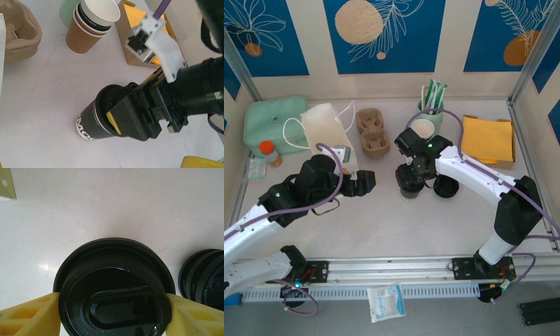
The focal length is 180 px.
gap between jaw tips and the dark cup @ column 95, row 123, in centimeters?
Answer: 19.4cm.
